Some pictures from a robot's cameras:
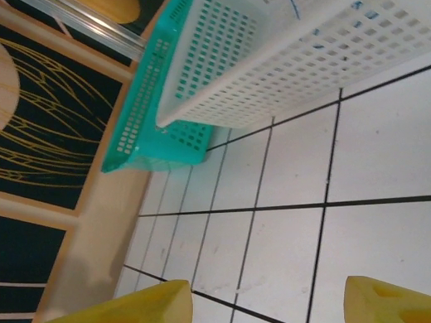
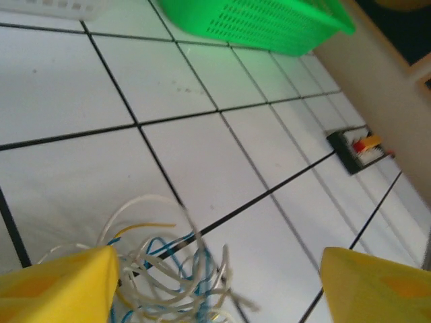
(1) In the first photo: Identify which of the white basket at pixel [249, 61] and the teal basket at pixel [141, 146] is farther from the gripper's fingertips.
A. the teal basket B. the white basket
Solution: A
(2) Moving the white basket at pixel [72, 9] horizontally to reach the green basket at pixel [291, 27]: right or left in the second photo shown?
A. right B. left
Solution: A
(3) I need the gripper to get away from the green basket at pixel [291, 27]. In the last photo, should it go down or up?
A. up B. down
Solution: B
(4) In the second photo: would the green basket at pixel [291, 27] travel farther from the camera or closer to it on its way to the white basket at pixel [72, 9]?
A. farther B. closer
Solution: B
